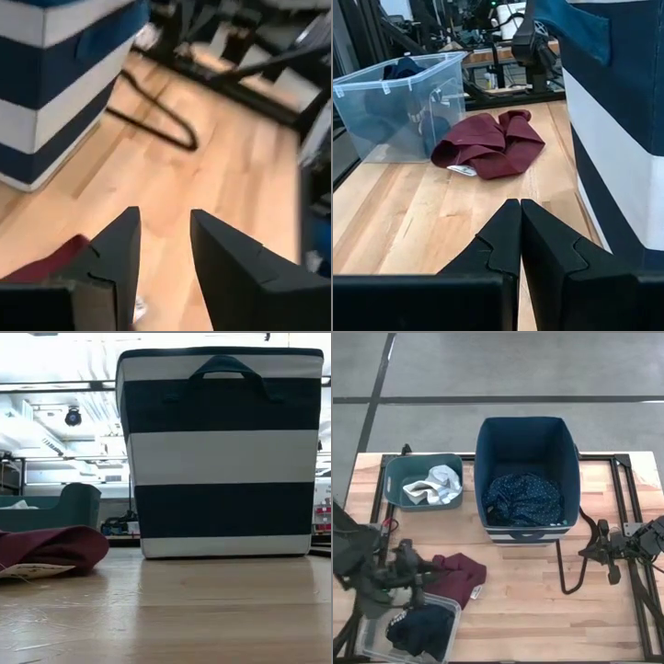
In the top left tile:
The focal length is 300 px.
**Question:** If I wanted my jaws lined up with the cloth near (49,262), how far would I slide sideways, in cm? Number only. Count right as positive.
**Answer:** -10.8

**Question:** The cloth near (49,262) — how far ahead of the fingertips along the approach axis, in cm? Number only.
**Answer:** 17.2

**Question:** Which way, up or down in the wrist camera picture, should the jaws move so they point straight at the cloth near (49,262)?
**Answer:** down

